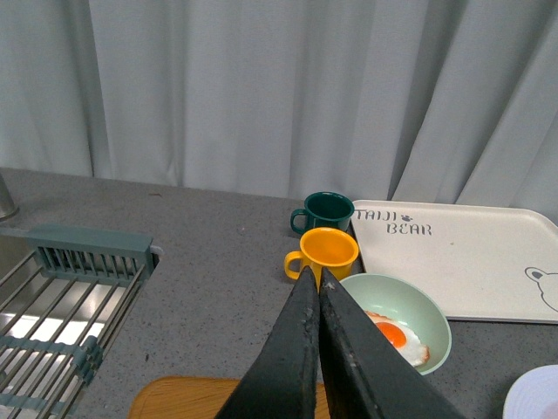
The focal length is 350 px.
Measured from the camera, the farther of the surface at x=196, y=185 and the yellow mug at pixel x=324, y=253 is the surface at x=196, y=185.
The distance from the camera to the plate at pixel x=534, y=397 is 339 mm.
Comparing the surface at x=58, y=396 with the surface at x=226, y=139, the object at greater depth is the surface at x=226, y=139.
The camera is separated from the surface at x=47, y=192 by 657 mm.
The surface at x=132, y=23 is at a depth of 529 mm.
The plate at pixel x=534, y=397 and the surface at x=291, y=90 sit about 498 mm from each other.
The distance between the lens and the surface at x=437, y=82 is 533 mm.
